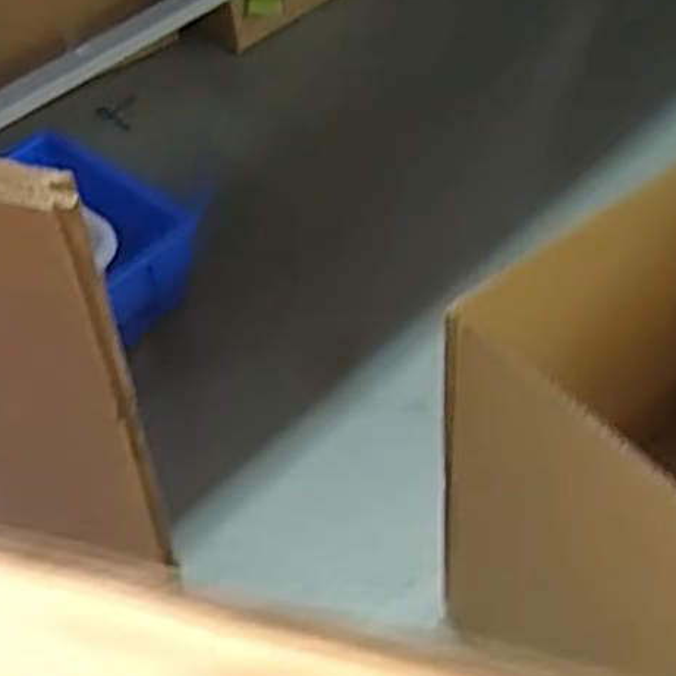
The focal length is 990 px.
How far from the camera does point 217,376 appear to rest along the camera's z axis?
1195 mm

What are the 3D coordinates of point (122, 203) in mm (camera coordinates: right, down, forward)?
(-241, -151, 1100)

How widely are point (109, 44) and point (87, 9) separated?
0.786ft

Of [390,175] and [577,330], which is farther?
[390,175]

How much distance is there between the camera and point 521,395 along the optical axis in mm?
602

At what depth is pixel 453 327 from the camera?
24.80 inches

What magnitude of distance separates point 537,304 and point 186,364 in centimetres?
59.9

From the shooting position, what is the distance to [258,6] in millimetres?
1494

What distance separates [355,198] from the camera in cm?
173.1

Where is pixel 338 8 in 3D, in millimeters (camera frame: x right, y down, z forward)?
(0, -569, 1676)

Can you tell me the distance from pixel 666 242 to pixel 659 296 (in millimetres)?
75

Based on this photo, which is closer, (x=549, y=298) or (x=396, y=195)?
(x=549, y=298)

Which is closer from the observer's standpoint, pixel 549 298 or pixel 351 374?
pixel 549 298

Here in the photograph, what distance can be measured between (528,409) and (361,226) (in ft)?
3.804

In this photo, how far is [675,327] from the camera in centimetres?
89.3

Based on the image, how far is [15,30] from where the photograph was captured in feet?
4.767

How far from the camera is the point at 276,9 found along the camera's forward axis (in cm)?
154.3

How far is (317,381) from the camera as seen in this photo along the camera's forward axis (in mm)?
1175

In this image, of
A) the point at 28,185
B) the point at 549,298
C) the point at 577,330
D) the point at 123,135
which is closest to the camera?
the point at 28,185

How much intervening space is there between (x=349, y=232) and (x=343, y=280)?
88mm

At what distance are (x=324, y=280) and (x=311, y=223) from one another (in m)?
0.106

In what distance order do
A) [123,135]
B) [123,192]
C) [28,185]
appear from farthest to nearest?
[123,135]
[123,192]
[28,185]

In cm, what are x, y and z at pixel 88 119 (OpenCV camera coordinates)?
(-39.4, -34.5, 154.5)
